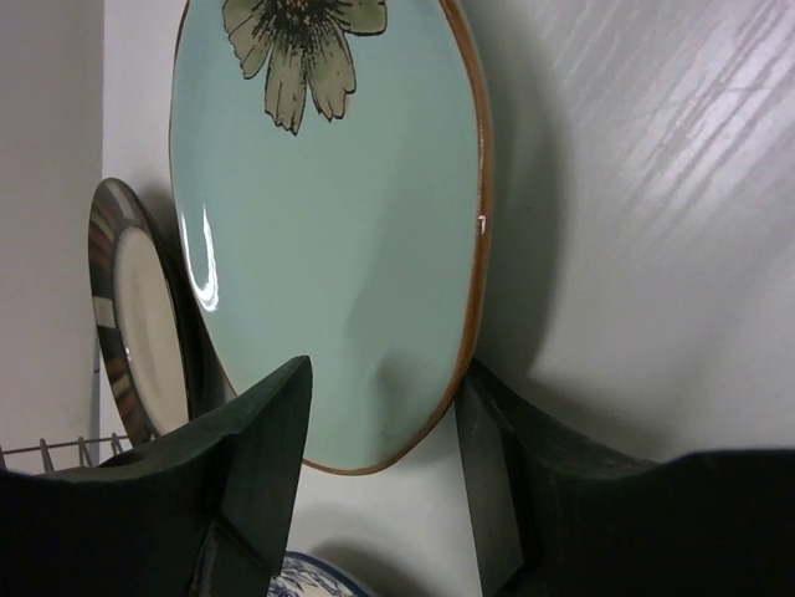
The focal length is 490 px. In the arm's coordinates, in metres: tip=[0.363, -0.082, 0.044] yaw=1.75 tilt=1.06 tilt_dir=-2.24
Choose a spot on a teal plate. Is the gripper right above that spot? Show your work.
Teal plate: at (332, 129)
Going straight down, the gripper lands at: (399, 361)
Gap right in the image ≈ -0.027 m
Gap up in the image ≈ 0.073 m
Image right, in the arm's axes = (cos(yaw), sin(yaw)) = (cos(1.75), sin(1.75)) = (-0.178, 0.984)
Image up, in the arm's axes = (-sin(yaw), cos(yaw)) = (-0.984, -0.178)
Move = gap right × image right + gap up × image up = -0.027 × (-0.178, 0.984) + 0.073 × (-0.984, -0.178) = (-0.067, -0.040) m
Target = tip + move = (0.363, -0.082) + (-0.067, -0.040) = (0.296, -0.122) m
Length of the move = √((-0.067)² + (-0.040)²) = 0.078 m
Lined up (within 0.02 m)? 0.078 ≥ 0.02, so no
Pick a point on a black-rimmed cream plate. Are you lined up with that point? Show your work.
Black-rimmed cream plate: at (147, 341)
Going straight down, the gripper lands at: (399, 361)
Gap right in the image ≈ -0.308 m
Gap up in the image ≈ -0.048 m, after correcting for the viewing angle (in raw pixels, the point is above the landing spot)
Image right, in the arm's axes = (cos(yaw), sin(yaw)) = (cos(1.75), sin(1.75)) = (-0.178, 0.984)
Image up, in the arm's axes = (-sin(yaw), cos(yaw)) = (-0.984, -0.178)
Move = gap right × image right + gap up × image up = -0.308 × (-0.178, 0.984) + (-0.048) × (-0.984, -0.178) = (0.102, -0.295) m
Target = tip + move = (0.363, -0.082) + (0.102, -0.295) = (0.465, -0.377) m
Length of the move = √(0.102² + (-0.295)²) = 0.312 m
Lined up (within 0.02 m)? 0.312 ≥ 0.02, so no
